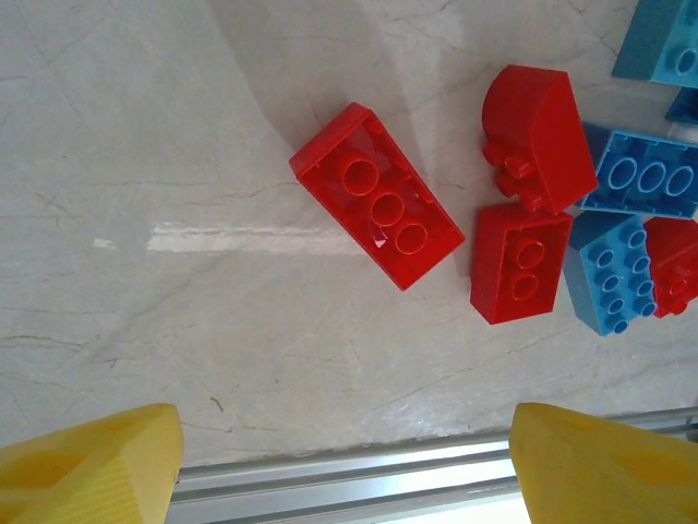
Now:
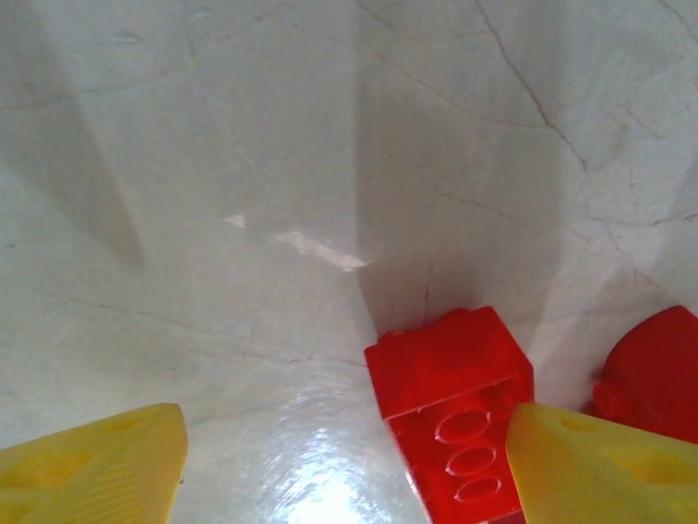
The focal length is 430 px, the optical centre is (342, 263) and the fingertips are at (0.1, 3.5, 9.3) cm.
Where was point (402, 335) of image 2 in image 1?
[308, 144]
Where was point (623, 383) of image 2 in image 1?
[500, 138]
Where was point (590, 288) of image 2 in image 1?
[429, 73]
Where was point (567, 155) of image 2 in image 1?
out of view
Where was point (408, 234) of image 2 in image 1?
[280, 74]
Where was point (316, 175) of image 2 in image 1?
[206, 52]
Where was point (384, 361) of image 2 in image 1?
[298, 158]
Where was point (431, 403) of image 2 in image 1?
[322, 156]
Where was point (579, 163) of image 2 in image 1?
out of view
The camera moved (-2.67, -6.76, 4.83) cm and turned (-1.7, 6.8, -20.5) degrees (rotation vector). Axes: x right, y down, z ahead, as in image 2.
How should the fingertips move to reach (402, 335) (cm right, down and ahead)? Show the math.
Same point in image 1: (308, 144)
Lens distortion: small
With the camera's turn undone = (308, 144) rotated by (1.7, -6.8, 20.5) degrees = (304, 115)
Shift in y = 115 − 335 = -220 px
Pixels from centre = 115 − 263 = -148 px
Depth = (focal length × move down − pixels from centre × move ahead) / shift = (430 × (-6.76) − (-148) × 4.83) / (-220) = (-2906.8 − (-714.84)) / (-220) = -2191.96 / (-220) = 10.0 cm
Right of the camera = (x − centre x) × depth / focal length = (402 − 342) × 10.0 / 430 = 1.4 cm
Down from the camera = (y − centre y) × depth / focal length = (335 − 263) × 10.0 / 430 = 1.7 cm
Offset = (right, down, depth) − fingertips = (1.4, 1.7, 10.0) − (0.1, 3.5, 9.3) = (1.3, -1.8, 0.7) cm
Would closing now pinch that exact spot? maybe
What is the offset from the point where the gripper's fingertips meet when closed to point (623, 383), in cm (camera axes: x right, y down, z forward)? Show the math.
Same point in image 1: (500, 138)
Lens distortion: small
With the camera's turn undone = (500, 138) rotated by (1.7, -6.8, 20.5) degrees = (480, 182)
Shift in y = 182 − 383 = -201 px
Pixels from centre = 182 − 263 = -81 px
Depth = (focal length × move down − pixels from centre × move ahead) / shift = (430 × (-6.76) − (-81) × 4.83) / (-201) = (-2906.8 − (-391.23)) / (-201) = -2515.57 / (-201) = 12.5 cm
Right of the camera = (x − centre x) × depth / focal length = (623 − 342) × 12.5 / 430 = 8.2 cm
Down from the camera = (y − centre y) × depth / focal length = (383 − 263) × 12.5 / 430 = 3.5 cm
Offset = (right, down, depth) − fingertips = (8.2, 3.5, 12.5) − (0.1, 3.5, 9.3) = (8.1, 0.0, 3.2) cm
Would closing now pinch that exact spot? no
